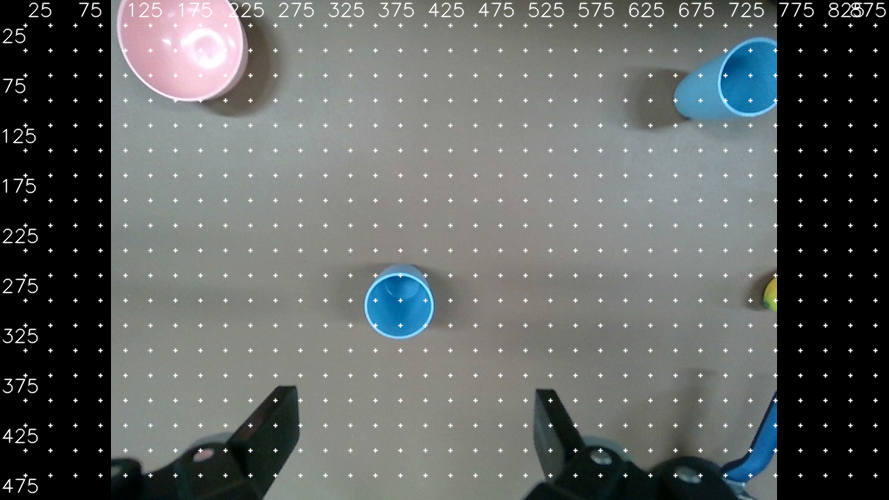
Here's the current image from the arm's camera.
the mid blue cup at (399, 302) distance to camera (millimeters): 549
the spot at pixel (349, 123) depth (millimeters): 517
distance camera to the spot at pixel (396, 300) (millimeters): 552
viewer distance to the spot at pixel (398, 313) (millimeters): 522
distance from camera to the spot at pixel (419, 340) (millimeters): 575
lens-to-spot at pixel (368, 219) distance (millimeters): 541
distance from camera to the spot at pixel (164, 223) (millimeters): 534
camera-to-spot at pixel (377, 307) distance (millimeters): 500
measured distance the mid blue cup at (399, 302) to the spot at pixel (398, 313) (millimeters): 29
